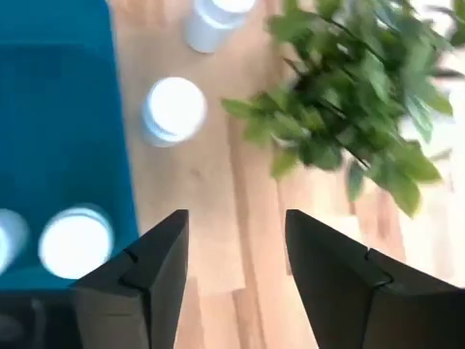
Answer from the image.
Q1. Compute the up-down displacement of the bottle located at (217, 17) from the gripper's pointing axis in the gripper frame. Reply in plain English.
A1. 8.1 centimetres up.

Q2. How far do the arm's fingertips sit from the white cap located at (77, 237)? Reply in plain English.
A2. Around 11.2 centimetres to the white cap located at (77, 237).

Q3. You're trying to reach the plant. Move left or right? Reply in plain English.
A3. Right!

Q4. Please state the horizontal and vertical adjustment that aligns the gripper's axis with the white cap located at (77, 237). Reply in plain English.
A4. Aligning the claw with the white cap located at (77, 237) in the gripper frame takes 8.8 centimetres left and 4.0 centimetres down.

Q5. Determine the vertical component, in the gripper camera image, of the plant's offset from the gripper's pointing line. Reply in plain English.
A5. A correction of 6.0 centimetres up.

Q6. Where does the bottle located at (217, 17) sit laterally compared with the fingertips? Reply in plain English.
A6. From here, 0.8 centimetres left.

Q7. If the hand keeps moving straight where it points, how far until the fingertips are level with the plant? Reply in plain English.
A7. Something like 9.1 centimetres.

